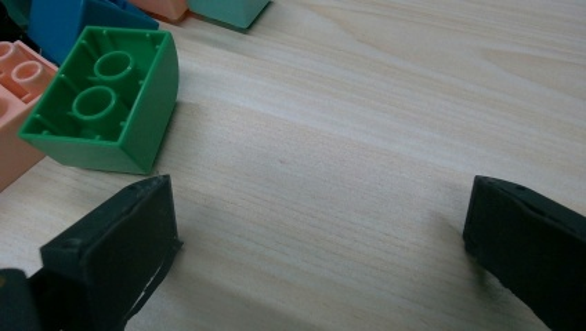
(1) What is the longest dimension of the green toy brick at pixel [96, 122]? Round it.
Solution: Approx. 5 cm
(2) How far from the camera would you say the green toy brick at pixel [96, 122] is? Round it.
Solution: Approx. 9 cm
